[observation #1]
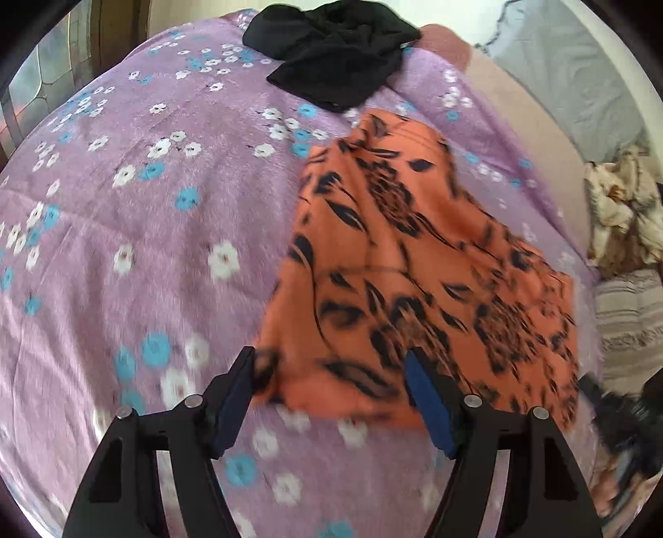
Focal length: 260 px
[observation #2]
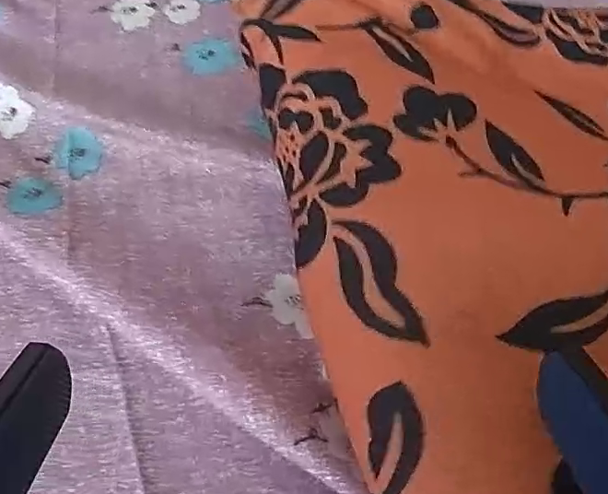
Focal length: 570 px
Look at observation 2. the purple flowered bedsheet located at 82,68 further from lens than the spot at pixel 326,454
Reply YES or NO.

YES

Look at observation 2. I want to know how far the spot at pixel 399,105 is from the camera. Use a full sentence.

Seen from the camera, the spot at pixel 399,105 lies at a depth of 17.4 centimeters.

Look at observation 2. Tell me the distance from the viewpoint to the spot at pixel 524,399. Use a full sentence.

In camera coordinates, the spot at pixel 524,399 has a depth of 12.5 centimeters.

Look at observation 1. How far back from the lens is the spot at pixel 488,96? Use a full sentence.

Seen from the camera, the spot at pixel 488,96 lies at a depth of 29.3 centimeters.

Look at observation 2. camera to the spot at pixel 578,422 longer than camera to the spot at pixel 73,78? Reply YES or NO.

NO

